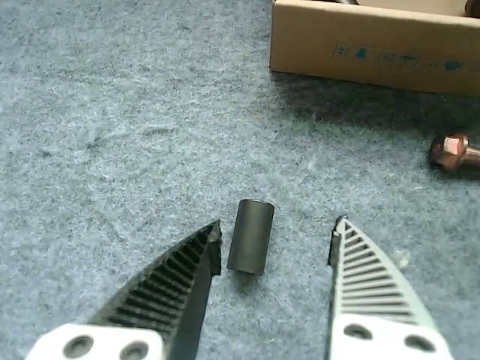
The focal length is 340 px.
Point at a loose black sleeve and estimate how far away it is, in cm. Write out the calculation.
Position in the image: (249, 236)
Opposite edges: (244, 272), (258, 200)
Size in the image = sqrt((258 - 244)^2 + (272 - 200)^2) = 73 px
Actual size ≈ 3.4 cm
Distance = focal length * actual size / size in the image = 340 * 3.4 / 73 = 15.8 cm
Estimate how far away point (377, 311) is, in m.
0.08
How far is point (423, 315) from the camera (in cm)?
8.1
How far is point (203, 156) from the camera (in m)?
0.19
